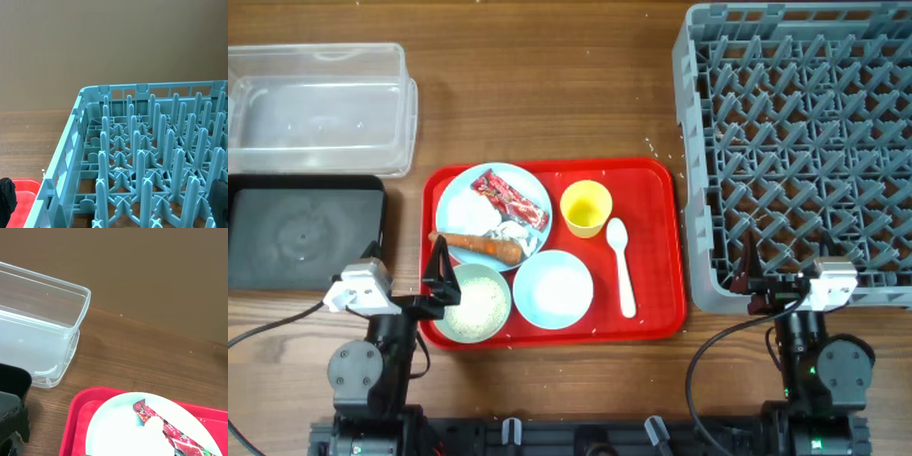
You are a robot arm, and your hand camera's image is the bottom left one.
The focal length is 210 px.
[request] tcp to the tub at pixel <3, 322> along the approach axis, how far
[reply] Approx. 16.9 centimetres
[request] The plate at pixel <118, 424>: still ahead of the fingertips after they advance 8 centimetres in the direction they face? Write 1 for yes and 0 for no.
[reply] 1
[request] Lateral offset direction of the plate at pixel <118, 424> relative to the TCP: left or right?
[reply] Left
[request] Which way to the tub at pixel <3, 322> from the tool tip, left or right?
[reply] Left
